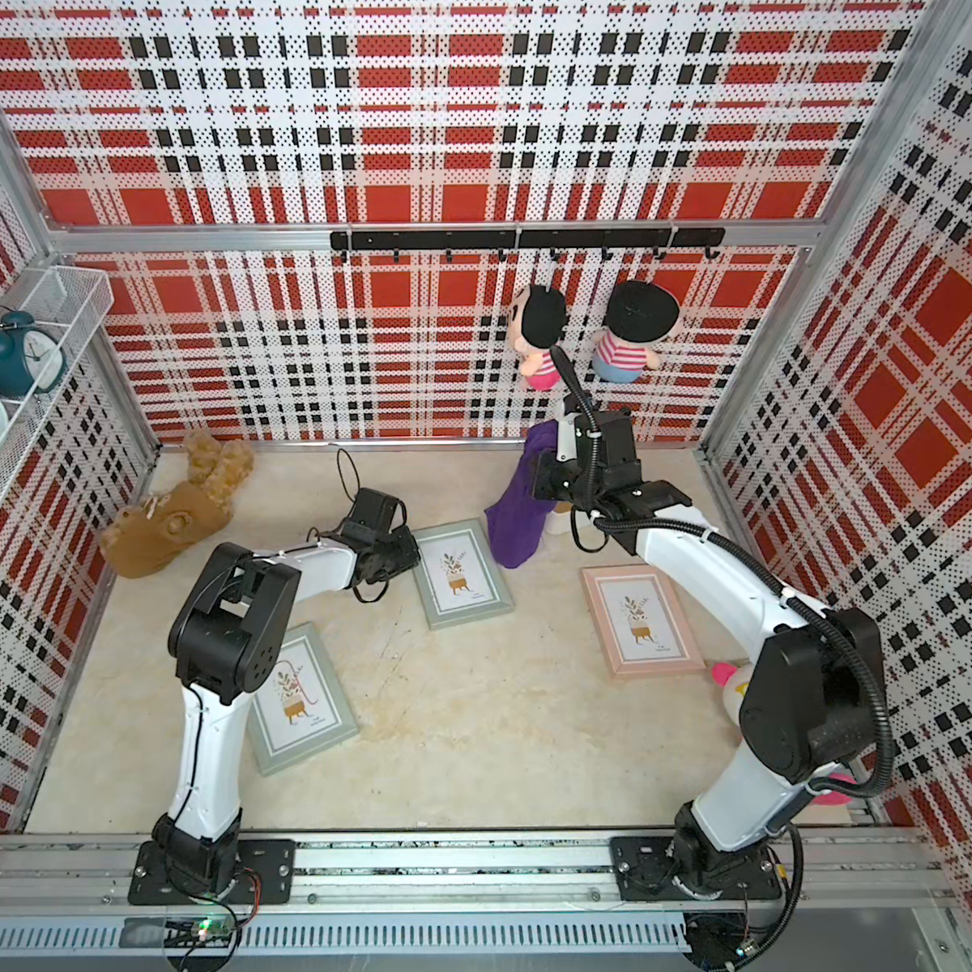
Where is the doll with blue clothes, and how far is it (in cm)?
(637, 313), 93.9 cm
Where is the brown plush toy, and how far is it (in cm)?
(142, 536), 98.8 cm
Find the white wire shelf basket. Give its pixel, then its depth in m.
(71, 303), 0.921 m
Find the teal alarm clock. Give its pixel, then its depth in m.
(21, 359), 0.721 m
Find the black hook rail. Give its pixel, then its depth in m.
(656, 239), 0.901 m
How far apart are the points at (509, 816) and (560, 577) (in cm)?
39.5
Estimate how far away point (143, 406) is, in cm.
119.2
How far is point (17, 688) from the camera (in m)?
0.86
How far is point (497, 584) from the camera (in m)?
1.01
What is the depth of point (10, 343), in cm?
71.5
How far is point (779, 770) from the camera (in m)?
0.49
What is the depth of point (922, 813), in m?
0.78
